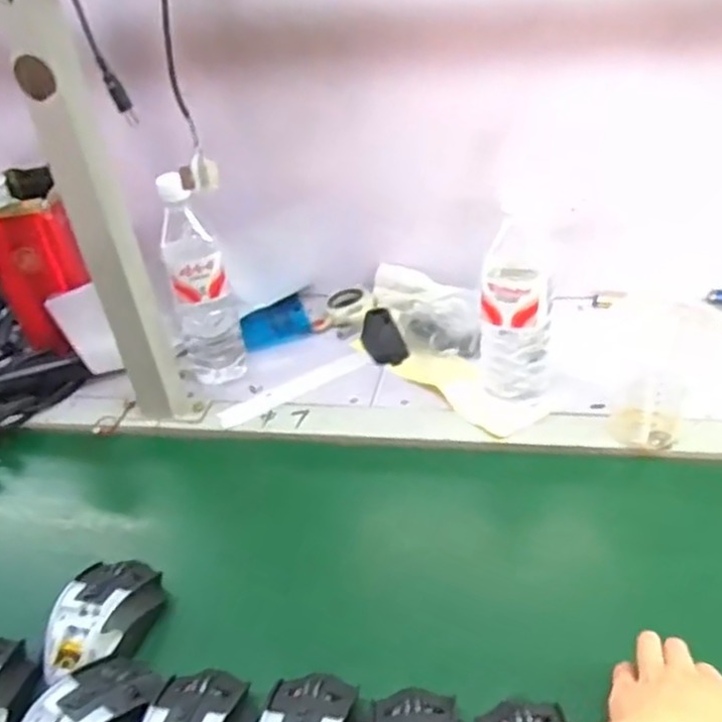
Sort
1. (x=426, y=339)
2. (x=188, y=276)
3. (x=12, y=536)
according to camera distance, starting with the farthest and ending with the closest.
1. (x=426, y=339)
2. (x=188, y=276)
3. (x=12, y=536)

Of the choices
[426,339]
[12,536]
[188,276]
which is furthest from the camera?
[426,339]

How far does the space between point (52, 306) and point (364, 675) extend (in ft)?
1.653

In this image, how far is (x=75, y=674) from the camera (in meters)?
0.531

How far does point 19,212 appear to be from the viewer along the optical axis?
2.730ft

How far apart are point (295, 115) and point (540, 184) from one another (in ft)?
0.938

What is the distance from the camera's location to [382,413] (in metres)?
0.794

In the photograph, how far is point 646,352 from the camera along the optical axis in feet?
2.716

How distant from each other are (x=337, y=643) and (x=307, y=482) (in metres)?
0.168

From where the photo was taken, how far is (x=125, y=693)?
1.679 ft

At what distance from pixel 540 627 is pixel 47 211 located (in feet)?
2.171

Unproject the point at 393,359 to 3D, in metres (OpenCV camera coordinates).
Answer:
(0.038, 0.000, 0.867)

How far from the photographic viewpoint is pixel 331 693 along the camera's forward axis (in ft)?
1.653

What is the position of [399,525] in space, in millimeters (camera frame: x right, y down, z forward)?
(41, 174, 775)

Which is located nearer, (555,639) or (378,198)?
(555,639)

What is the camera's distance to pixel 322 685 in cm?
50.7

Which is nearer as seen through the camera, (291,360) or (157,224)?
(157,224)

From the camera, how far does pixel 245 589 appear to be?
0.729 meters

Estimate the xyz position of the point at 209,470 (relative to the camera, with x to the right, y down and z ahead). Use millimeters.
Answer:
(-153, 111, 754)

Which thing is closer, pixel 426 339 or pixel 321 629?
pixel 321 629

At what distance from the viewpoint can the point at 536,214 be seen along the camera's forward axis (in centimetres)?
88.5

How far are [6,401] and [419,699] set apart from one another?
0.601m

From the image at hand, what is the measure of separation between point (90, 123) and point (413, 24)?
374 mm
